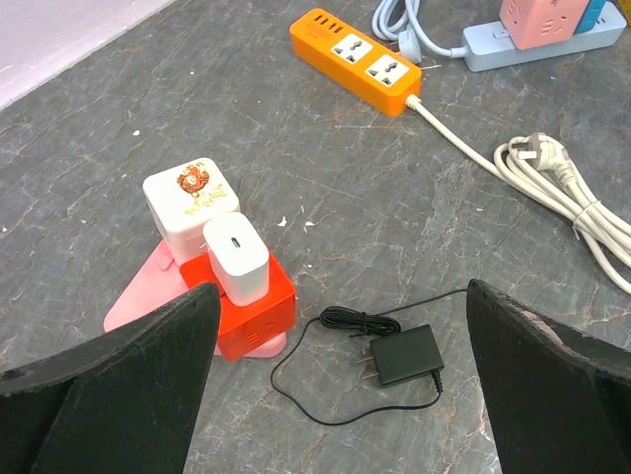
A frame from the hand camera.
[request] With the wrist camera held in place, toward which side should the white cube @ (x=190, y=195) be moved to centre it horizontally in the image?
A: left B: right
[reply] B: right
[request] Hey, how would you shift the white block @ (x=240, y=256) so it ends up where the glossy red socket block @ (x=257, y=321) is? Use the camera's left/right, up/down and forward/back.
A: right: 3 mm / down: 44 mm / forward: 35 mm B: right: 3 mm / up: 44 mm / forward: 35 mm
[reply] A: right: 3 mm / down: 44 mm / forward: 35 mm
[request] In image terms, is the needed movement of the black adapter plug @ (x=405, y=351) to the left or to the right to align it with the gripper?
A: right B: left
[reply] B: left
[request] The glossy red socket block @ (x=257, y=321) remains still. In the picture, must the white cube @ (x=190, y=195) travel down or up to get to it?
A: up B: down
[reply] B: down
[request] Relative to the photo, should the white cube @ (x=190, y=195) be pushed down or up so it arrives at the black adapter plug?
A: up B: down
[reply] B: down
